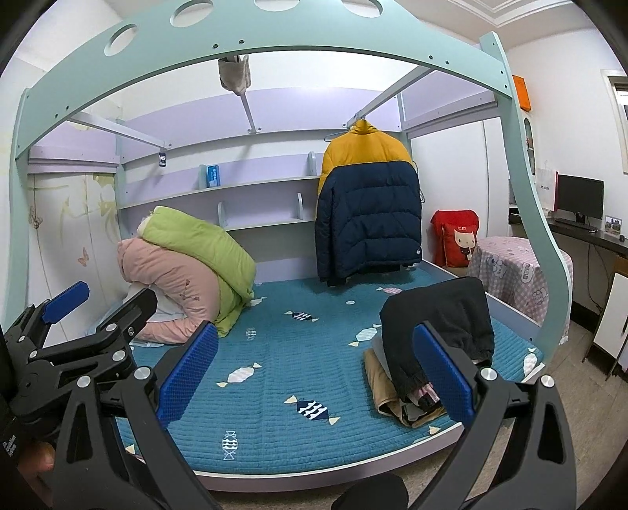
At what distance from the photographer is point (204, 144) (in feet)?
3.62

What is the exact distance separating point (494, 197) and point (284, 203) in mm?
1536

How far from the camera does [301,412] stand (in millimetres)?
436

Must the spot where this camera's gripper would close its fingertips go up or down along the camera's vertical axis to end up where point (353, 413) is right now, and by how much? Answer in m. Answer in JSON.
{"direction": "down", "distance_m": 0.293}

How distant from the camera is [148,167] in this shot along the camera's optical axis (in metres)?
1.07

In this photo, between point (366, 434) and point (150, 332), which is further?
point (150, 332)

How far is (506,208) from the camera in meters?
1.31

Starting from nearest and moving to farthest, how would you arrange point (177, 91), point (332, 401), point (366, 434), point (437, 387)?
point (437, 387)
point (366, 434)
point (332, 401)
point (177, 91)

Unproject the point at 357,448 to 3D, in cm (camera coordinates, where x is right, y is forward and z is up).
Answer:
(7.9, 33.0, -35.3)

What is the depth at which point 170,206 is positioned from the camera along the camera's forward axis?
113.1cm

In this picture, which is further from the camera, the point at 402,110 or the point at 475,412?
the point at 402,110

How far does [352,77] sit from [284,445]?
1615mm

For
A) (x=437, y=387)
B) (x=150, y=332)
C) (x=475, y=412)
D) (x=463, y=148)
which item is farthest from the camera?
(x=463, y=148)

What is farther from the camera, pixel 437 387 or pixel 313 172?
pixel 313 172

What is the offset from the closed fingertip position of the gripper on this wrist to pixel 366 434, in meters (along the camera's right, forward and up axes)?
(0.100, 0.233, -0.307)

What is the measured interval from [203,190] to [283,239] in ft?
1.68

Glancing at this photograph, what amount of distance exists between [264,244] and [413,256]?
2.535 feet

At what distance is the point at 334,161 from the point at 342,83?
1.827 feet

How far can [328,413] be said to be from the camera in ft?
1.41

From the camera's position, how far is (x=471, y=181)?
142.4 cm

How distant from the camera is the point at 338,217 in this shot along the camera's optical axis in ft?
3.29

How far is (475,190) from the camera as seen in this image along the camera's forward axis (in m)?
1.44

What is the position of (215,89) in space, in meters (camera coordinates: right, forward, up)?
(-0.544, 1.014, 0.917)

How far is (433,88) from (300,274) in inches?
46.60

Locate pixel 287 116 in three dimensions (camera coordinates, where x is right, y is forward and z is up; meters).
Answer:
(-0.141, 1.133, 0.745)

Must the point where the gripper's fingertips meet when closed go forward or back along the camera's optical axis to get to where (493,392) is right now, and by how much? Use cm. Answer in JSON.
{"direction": "back", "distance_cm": 7.6}

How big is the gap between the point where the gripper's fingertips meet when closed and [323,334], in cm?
64.4
